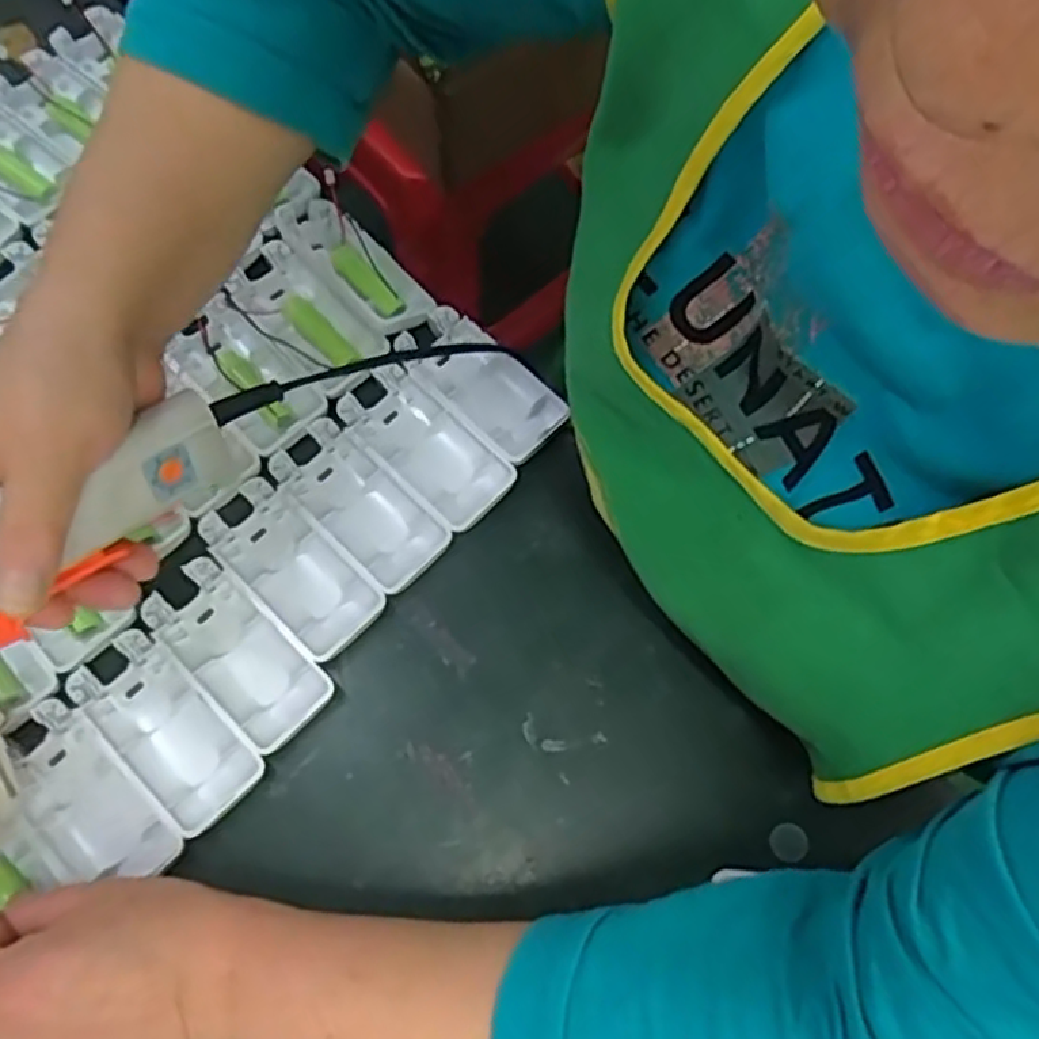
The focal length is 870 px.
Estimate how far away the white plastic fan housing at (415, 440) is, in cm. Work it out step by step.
Opposite edges: (348, 394), (477, 521)
Real span ~ 9.3 cm
Span in the image = sqrt((477 - 348)**2 + (521 - 394)**2) = 181 px
Depth = focal length * real span / span in the image = 870 * 9.3 / 181 = 44.7 cm
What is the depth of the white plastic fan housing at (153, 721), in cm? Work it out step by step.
Opposite edges: (82, 666), (214, 824)
Real span ~ 9.4 cm
Span in the image = sqrt((214 - 82)**2 + (824 - 666)**2) = 206 px
Depth = focal length * real span / span in the image = 870 * 9.4 / 206 = 39.7 cm
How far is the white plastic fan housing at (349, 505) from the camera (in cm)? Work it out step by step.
Opposite edges: (309, 427), (435, 560)
Real span ~ 9.1 cm
Span in the image = sqrt((435 - 309)**2 + (560 - 427)**2) = 183 px
Depth = focal length * real span / span in the image = 870 * 9.1 / 183 = 43.3 cm
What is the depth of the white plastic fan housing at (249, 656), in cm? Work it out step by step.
Opposite edges: (152, 593), (288, 741)
Real span ~ 9.5 cm
Span in the image = sqrt((288 - 152)**2 + (741 - 593)**2) = 201 px
Depth = focal length * real span / span in the image = 870 * 9.5 / 201 = 41.1 cm
